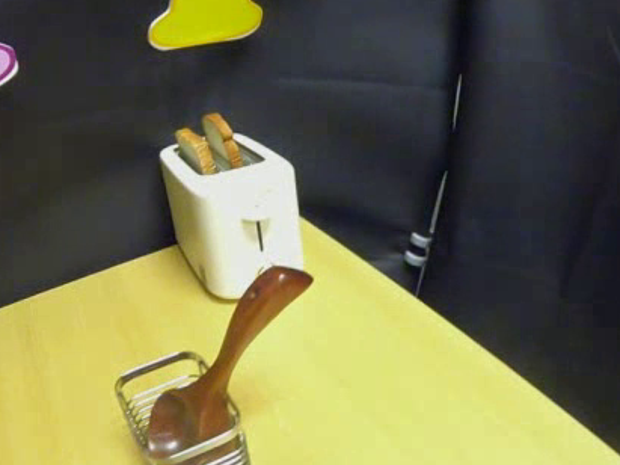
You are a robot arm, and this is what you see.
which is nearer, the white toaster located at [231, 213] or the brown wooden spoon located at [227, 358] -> the brown wooden spoon
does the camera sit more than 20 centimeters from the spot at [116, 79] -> yes
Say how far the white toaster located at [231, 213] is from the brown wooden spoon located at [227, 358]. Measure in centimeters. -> about 25.1 centimeters
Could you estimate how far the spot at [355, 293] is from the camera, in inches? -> about 24.2 inches
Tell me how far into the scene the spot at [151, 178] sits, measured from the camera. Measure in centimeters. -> about 63.4 centimeters
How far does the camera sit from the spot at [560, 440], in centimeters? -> about 40.2 centimeters
